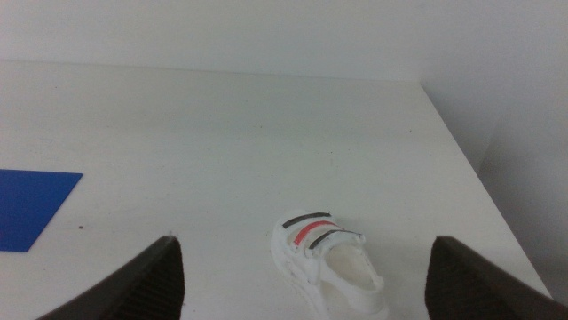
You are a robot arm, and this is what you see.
[request] Checking: how far is pixel <337, 274> from my camera right now?
[reply] 10.0 inches.
[request] Does pixel <93, 196> appear deeper in the image than pixel <276, 130>?
[reply] Nope.
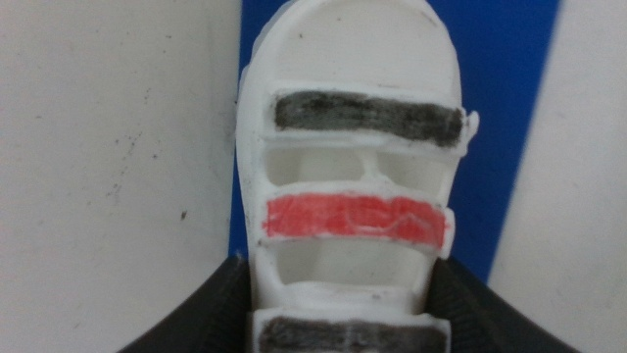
[request] Checking: how far is pixel <148, 177> from my camera right now?
[reply] 5.8 inches.
